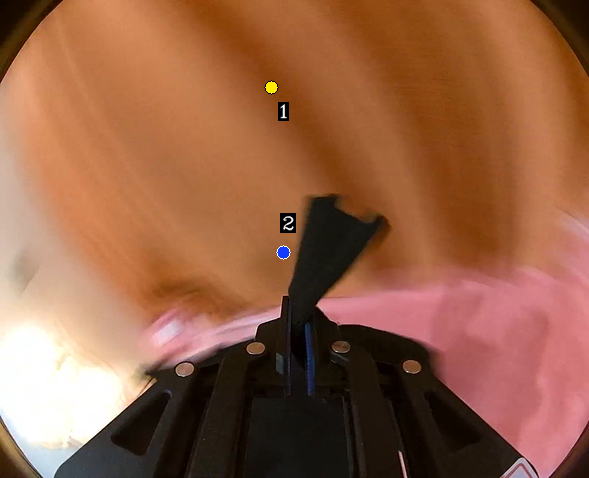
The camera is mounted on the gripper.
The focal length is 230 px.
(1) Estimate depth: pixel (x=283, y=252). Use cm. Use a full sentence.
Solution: In camera coordinates, pixel (x=283, y=252) has a depth of 35.4 cm.
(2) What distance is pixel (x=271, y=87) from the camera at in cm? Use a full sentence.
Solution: Seen from the camera, pixel (x=271, y=87) lies at a depth of 20.0 cm.
